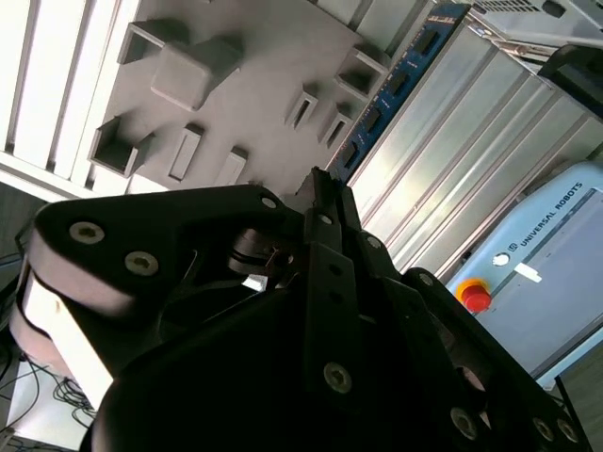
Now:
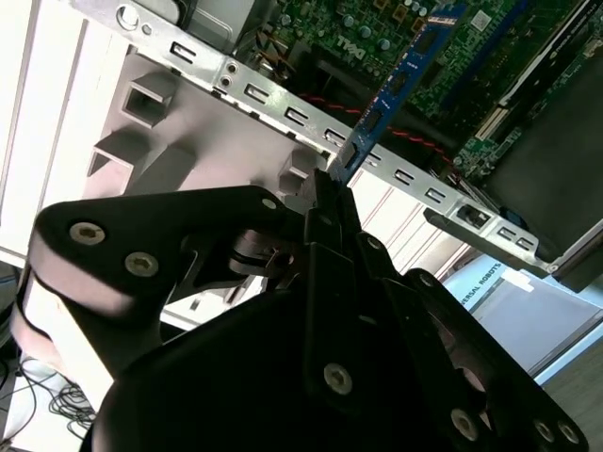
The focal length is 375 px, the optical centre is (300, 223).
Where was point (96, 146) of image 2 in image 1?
[132, 24]
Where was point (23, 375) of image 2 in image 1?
[26, 360]
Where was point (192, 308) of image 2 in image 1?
hidden
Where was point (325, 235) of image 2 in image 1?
on the gripper
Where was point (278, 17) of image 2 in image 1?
out of view
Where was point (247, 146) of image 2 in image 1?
[303, 40]
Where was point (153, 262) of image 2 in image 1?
on the gripper
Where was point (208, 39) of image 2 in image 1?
out of view
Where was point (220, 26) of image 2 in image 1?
out of view
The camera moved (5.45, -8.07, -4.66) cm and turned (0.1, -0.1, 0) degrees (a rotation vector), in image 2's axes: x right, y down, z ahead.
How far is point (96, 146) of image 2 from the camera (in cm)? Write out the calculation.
In image 1: (132, 24)
Lens distortion: small
Corrected for the turn = (132, 24) rotated by (-0.1, 0.1, 0) degrees = (133, 25)
Parallax in y = 25 - 146 = -121 px
Pixels from centre = 25 - 223 = -198 px
Depth = (focal length * move down - pixels from centre * move ahead) / parallax = (375 * (-8.07) - (-198) * (-4.66)) / (-121) = (-3026.25 - 922.68) / (-121) = -3948.93 / (-121) = 32.6 cm
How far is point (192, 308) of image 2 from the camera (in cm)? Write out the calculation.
In image 1: hidden, so can't triangulate
Depth: about 48.1 cm
